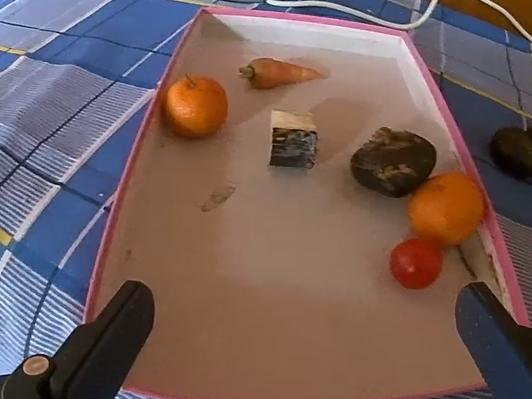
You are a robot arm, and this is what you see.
Operator: Which of the image's two halves, right or left, should you print if you want the small red tomato at (415, 262) out of the print?
(A) right
(B) left
Robot: B
Operator: If the dark cube at (293, 137) stays put and the small red tomato at (415, 262) is nudged so they touch, which way is the small red tomato at (415, 262) nudged, right or left, as the camera sees it?
(A) left
(B) right
Robot: A
Operator: If a reach ended at the dark cube at (293, 137) instead of the dark lumpy fruit at (393, 161), which way must the arm go to fix it, left or right?
(A) left
(B) right
Robot: B
Operator: Cropping away the half of the image without the part of the shallow pink-rimmed cardboard tray at (157, 137), which half would be kept, right or left?
(A) left
(B) right
Robot: A
Operator: Reading the image from left to right, which do you come to first, the carrot or the dark lumpy fruit at (393, 161)?
(A) the dark lumpy fruit
(B) the carrot
Robot: B
Operator: To make the centring error on the shallow pink-rimmed cardboard tray at (157, 137) worse, should the camera be rotated right or left?
(A) right
(B) left
Robot: A
